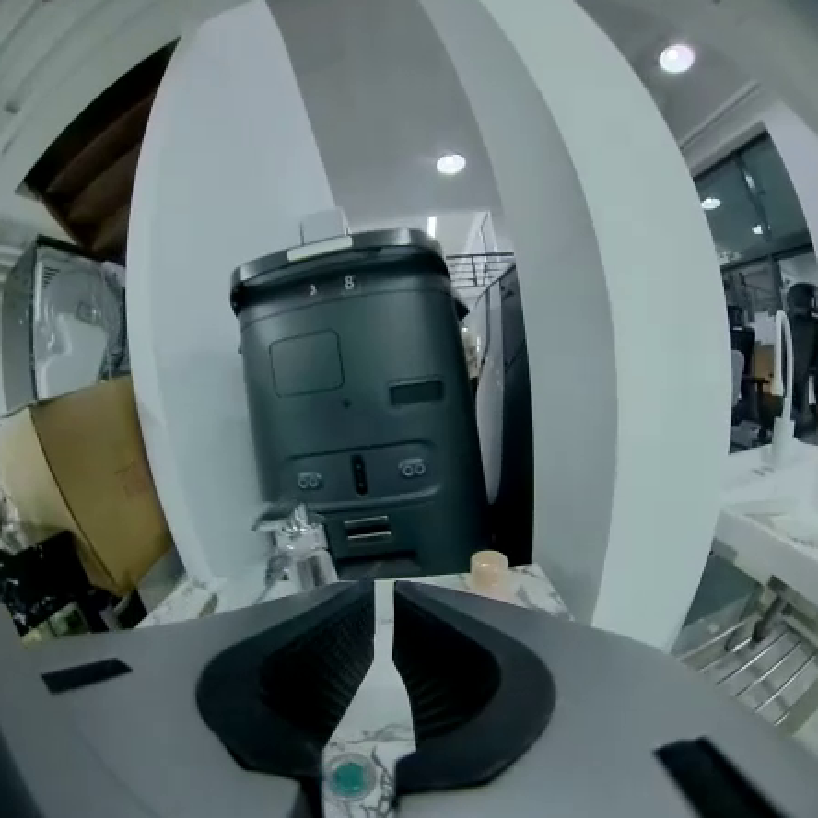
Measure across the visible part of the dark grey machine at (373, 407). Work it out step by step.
Actual size ≈ 51.1 cm
Edge pixels: (252, 426), (471, 392)
Size in pixels = √((471 - 252)² + (426 - 392)²) = 222 px
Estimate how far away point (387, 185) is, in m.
3.65
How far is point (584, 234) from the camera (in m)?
0.23
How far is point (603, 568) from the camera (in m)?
0.28
